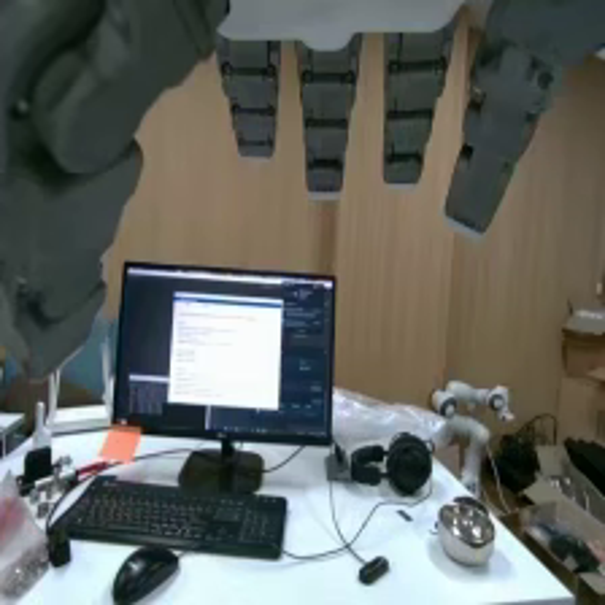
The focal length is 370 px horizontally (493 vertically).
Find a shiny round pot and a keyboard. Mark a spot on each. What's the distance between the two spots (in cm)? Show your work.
Shiny round pot: pixel (465, 533), depth ≈ 72.1 cm
Keyboard: pixel (176, 517), depth ≈ 74.8 cm
Difference across the image ≈ 57.6 cm
Depth difference = 74.8 - 72.1 = 2.7 cm
Total distance = √(difference across the image² + depth difference²) = √(57.6² + 2.7²) = 57.7 cm
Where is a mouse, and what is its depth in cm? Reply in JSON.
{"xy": [144, 576], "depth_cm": 59.3}
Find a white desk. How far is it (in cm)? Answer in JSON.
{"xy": [317, 573], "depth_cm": 66.1}
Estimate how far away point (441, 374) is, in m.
2.579
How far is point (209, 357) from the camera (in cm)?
92.3
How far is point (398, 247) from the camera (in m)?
2.532
